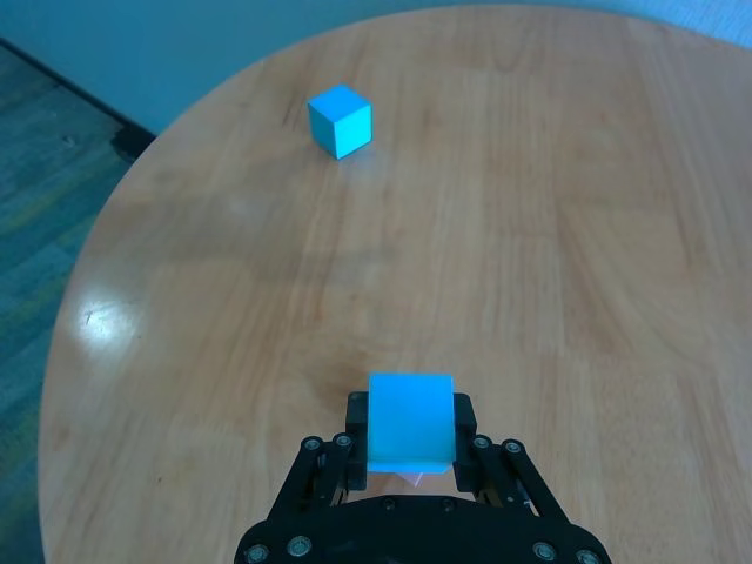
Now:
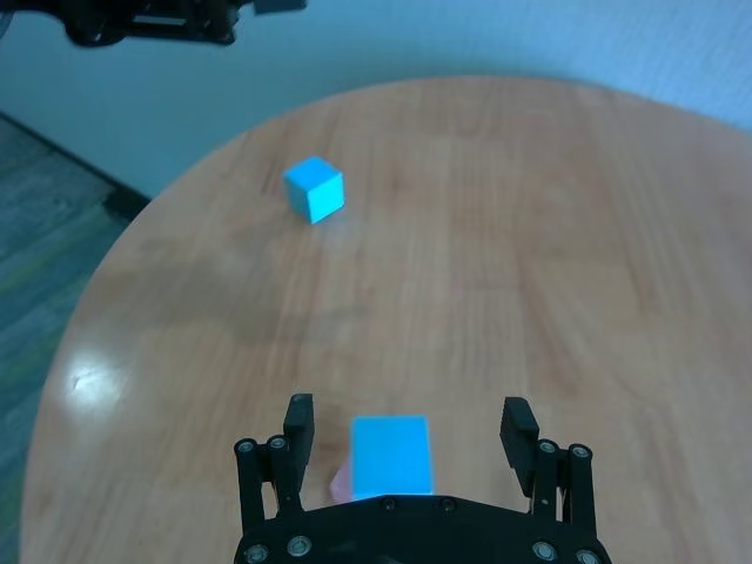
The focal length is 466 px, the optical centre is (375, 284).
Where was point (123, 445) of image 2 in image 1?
[140, 383]
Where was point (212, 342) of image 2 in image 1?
[230, 280]
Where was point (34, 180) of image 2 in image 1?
[40, 114]
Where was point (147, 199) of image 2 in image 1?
[157, 134]
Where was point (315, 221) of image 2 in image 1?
[341, 156]
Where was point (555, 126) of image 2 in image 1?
[601, 63]
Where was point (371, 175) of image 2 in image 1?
[401, 110]
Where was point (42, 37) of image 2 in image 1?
out of view
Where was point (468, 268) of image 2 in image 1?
[503, 213]
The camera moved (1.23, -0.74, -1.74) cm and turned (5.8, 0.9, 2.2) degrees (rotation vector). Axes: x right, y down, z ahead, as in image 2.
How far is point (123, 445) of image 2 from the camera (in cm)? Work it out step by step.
Match in image 1: (140, 383)
Lens distortion: small
Corrected for the turn = (140, 383) rotated by (-5.8, -0.9, -2.2) degrees = (129, 444)
Disparity in x = 129 - 123 = 6 px, too small to triangulate
Estimated depth ≈ 24.2 cm
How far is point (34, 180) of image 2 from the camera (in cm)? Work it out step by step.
Match in image 1: (40, 114)
Lens distortion: small
Corrected for the turn = (40, 114) rotated by (-5.8, -0.9, -2.2) degrees = (34, 177)
Disparity in y = 177 - 180 = -3 px, too small to triangulate
Estimated depth ≈ 155.6 cm
